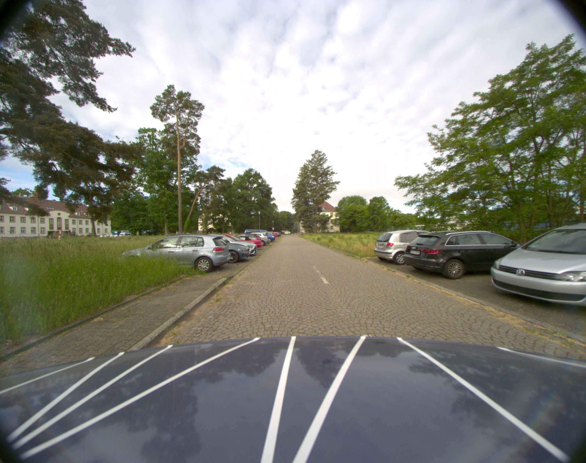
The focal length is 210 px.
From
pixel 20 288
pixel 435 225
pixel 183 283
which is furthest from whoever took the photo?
pixel 435 225

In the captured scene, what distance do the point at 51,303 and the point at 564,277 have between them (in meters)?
8.81

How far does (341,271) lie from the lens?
824 centimetres

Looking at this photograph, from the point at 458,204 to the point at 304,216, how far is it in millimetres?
62482

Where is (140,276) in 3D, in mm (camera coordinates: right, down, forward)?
(-3970, 1101, 5309)

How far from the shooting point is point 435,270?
6175mm

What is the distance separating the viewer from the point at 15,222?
236ft

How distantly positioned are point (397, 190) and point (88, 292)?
14.6 meters

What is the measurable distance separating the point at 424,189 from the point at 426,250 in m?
7.99

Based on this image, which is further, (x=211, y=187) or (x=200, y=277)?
(x=211, y=187)

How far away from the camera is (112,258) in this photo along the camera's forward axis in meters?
5.27

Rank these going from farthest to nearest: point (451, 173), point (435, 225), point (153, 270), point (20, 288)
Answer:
point (435, 225) > point (451, 173) > point (153, 270) > point (20, 288)

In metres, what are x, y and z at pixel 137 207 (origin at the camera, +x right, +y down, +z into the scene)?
(-52.11, -8.60, 68.33)

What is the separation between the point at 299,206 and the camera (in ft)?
237

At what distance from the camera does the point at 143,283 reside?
5187 mm

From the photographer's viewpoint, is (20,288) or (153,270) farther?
(153,270)

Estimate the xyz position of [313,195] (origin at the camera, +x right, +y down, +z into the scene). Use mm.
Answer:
(6528, -12509, 67912)

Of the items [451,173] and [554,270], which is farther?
[451,173]

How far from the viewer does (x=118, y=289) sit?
453 centimetres

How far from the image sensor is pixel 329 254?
1397 centimetres

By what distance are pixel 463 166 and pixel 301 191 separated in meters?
61.7

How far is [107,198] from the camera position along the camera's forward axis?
8.46m

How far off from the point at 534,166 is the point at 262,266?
12.8m
